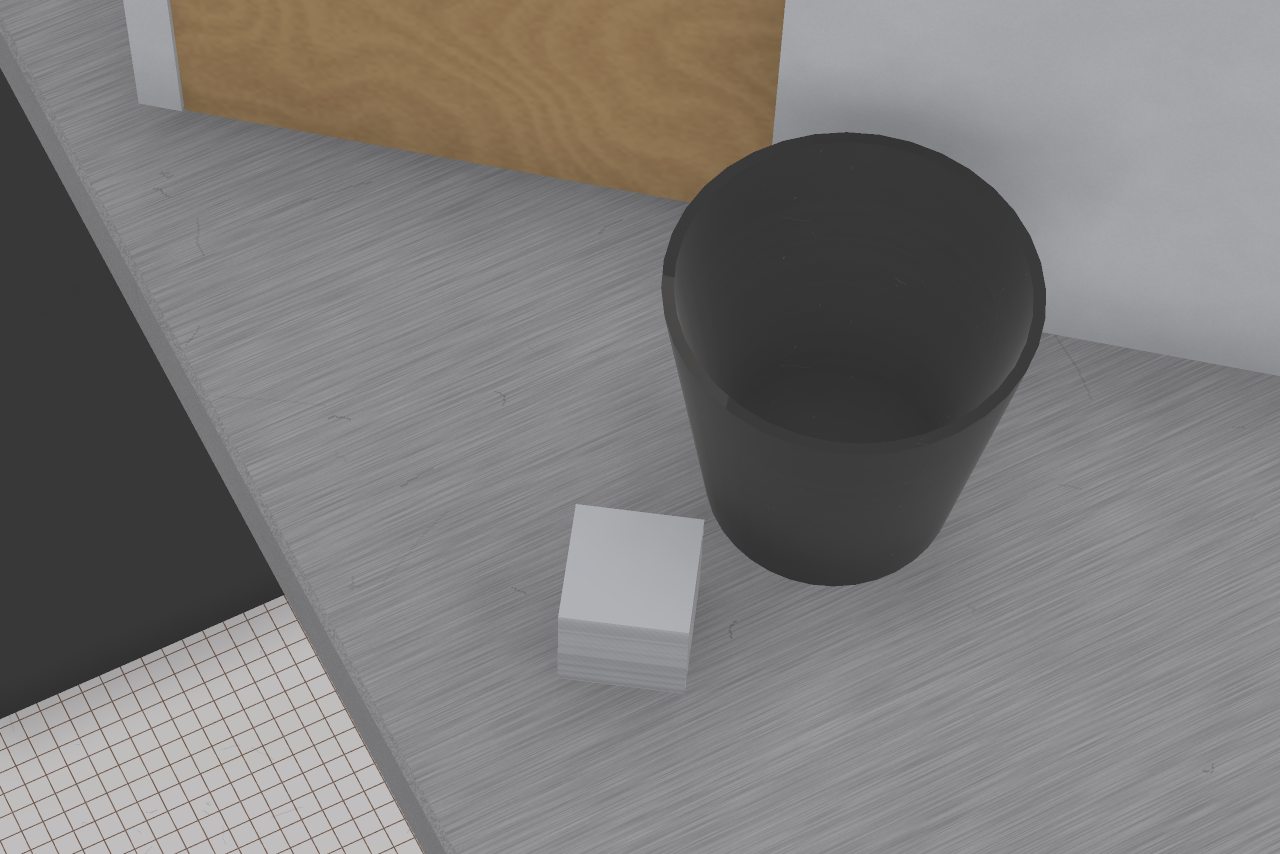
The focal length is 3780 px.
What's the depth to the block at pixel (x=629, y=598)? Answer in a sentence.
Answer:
The camera's distance to the block at pixel (x=629, y=598) comes out to 0.916 metres.
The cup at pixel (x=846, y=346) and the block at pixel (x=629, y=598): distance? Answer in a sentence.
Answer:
The distance of the cup at pixel (x=846, y=346) from the block at pixel (x=629, y=598) is about 0.103 metres.
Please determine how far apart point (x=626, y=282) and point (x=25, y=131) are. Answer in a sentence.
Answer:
As the crow flies, point (x=626, y=282) to point (x=25, y=131) is 0.644 metres.
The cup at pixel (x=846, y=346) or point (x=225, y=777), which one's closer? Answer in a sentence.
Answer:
Checking point (x=225, y=777) against the cup at pixel (x=846, y=346), the one with less depth is the cup at pixel (x=846, y=346).
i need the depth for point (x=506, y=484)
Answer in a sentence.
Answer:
Along the camera's viewing axis, point (x=506, y=484) is 0.968 metres out.
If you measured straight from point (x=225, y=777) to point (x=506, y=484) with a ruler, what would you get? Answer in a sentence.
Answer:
The direct distance between point (x=225, y=777) and point (x=506, y=484) works out to 1.025 metres.
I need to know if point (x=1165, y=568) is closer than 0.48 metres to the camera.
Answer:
no
